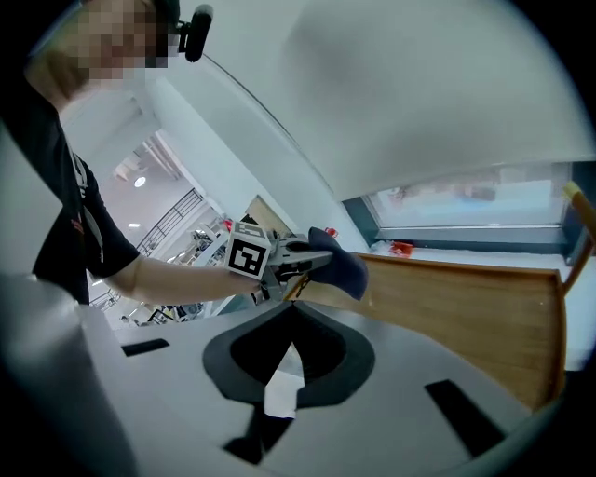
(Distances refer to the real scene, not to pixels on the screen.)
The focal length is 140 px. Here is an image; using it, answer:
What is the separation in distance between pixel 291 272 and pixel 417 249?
628 mm

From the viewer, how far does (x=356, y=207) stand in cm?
67.3

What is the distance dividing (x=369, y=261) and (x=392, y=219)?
53.7cm

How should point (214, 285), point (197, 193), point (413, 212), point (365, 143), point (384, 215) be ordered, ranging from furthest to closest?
point (197, 193), point (384, 215), point (413, 212), point (365, 143), point (214, 285)

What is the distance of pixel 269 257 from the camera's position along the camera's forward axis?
0.778ft

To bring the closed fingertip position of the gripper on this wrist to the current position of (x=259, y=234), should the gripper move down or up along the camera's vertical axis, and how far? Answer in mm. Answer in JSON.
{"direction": "up", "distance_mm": 52}

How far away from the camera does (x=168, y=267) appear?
209 millimetres

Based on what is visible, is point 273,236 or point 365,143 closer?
point 273,236

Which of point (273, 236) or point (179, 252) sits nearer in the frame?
point (273, 236)

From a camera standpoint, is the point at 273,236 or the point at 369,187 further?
the point at 369,187

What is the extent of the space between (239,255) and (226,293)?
95mm

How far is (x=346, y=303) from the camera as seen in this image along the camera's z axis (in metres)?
0.329

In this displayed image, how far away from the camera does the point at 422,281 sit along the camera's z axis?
233 mm

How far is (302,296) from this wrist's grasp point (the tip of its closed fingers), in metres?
0.383

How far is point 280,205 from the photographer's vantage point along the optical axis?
52.7 centimetres

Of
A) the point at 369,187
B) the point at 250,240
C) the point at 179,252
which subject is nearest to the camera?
the point at 250,240

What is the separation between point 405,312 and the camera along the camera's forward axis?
0.707ft

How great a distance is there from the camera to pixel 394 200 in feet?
2.740

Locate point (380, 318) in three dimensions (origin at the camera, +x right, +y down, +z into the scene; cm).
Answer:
(17.4, 17.6, 24.3)

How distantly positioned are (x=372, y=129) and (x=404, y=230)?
54.5 cm

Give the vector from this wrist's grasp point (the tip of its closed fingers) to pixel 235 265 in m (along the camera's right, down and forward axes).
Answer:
(-0.092, -0.003, 0.106)

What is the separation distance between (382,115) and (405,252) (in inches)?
22.54

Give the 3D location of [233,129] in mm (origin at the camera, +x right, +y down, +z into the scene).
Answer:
(-243, -397, 439)

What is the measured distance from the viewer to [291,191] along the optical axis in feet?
1.789

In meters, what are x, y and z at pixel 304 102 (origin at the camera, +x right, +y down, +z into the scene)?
(0.023, -0.423, 0.357)

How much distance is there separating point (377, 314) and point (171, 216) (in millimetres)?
7808

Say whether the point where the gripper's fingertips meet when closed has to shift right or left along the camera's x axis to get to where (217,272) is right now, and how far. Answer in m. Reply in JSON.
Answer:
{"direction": "left", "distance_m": 0.142}
